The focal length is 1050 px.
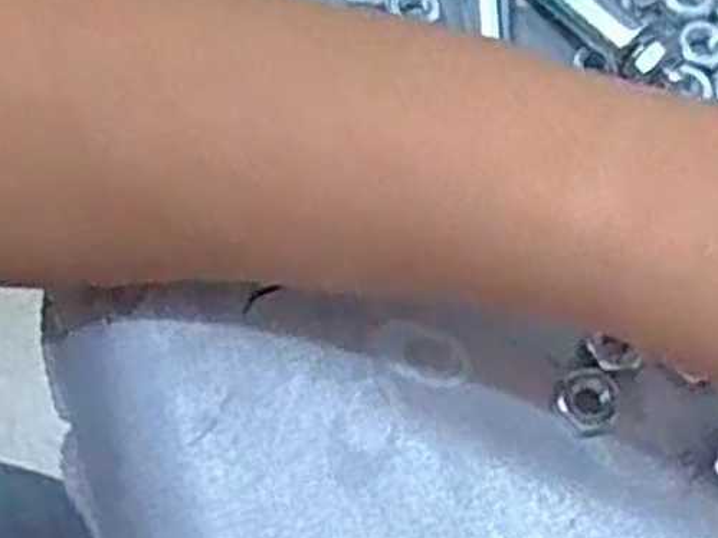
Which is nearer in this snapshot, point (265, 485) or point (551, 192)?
point (551, 192)

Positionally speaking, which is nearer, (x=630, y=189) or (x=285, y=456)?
(x=630, y=189)

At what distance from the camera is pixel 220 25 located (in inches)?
7.50

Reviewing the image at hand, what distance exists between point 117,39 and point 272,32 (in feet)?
0.100

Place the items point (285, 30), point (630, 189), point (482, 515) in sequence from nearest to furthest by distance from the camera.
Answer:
1. point (630, 189)
2. point (285, 30)
3. point (482, 515)

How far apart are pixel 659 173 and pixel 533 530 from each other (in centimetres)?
10.1

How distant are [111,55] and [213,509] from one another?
0.096 meters

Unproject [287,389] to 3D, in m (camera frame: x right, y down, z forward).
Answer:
(-0.015, 0.026, 0.230)

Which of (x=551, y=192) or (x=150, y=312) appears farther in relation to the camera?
(x=150, y=312)

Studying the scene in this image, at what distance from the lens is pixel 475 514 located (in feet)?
0.725

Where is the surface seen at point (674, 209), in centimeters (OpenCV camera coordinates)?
(4.4, -0.8, 14.3)

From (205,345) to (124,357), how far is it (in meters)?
0.019

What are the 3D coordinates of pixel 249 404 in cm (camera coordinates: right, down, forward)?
(-2.3, 2.9, 23.0)

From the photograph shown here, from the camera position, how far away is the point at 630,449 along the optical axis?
0.734ft

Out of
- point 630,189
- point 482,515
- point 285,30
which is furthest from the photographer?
point 482,515

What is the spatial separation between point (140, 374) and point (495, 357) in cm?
7.8

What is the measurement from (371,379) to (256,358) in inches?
1.01

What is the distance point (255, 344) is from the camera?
234mm

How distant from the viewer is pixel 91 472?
0.814 ft

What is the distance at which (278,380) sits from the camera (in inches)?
9.09

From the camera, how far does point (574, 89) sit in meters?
0.156

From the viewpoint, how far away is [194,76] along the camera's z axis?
192 mm

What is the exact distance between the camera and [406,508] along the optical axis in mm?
222
